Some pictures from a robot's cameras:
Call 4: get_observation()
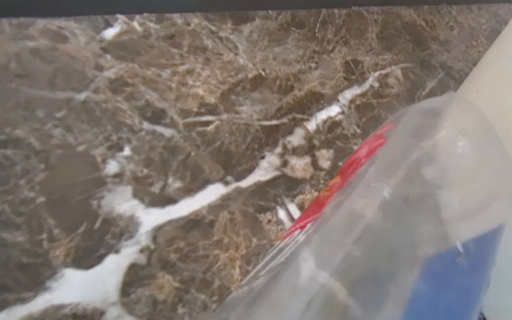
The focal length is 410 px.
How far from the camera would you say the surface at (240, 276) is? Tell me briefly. I'd estimate 14.0 centimeters.
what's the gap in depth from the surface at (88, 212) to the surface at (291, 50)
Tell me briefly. Depth difference is 6.9 centimeters.
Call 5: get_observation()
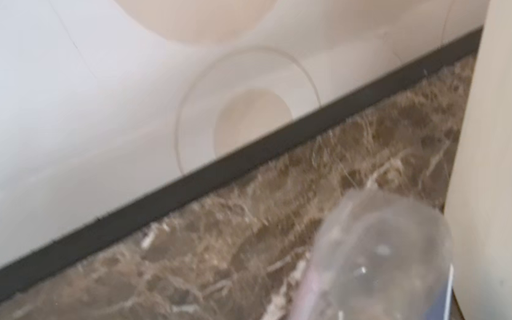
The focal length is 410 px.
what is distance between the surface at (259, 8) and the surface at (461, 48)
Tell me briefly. ~16.0 centimeters
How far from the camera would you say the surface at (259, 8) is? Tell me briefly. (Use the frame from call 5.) Around 25.0 centimeters.
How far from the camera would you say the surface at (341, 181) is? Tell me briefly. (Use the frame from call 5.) Around 22.6 centimeters.
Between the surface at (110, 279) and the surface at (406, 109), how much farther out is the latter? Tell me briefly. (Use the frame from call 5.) by 5.1 centimeters
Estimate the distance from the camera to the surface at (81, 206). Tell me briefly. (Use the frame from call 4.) 14.0 centimeters.
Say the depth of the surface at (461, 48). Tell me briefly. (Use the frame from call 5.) I'd say 30.5 centimeters.
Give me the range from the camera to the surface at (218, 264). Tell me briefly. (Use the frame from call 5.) Roughly 20.3 centimeters from the viewpoint.
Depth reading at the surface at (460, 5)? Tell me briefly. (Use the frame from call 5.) That's 32.0 centimeters.
